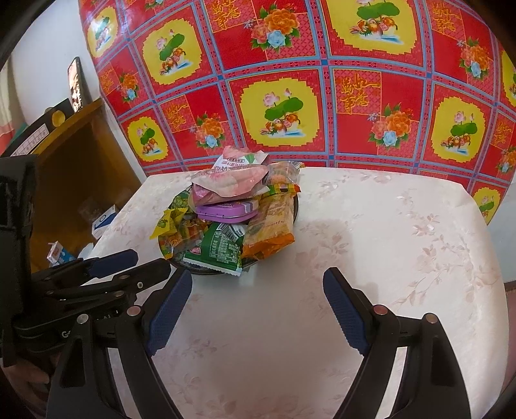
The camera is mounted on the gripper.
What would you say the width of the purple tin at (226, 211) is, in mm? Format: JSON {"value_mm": 19}
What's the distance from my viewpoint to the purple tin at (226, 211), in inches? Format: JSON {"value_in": 6.8}
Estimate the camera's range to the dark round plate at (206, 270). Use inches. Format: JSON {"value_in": 6.9}
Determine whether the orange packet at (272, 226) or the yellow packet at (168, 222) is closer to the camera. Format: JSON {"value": "orange packet"}
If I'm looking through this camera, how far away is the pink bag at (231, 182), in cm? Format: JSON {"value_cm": 16.5}
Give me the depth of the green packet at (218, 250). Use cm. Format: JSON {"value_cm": 16.8}
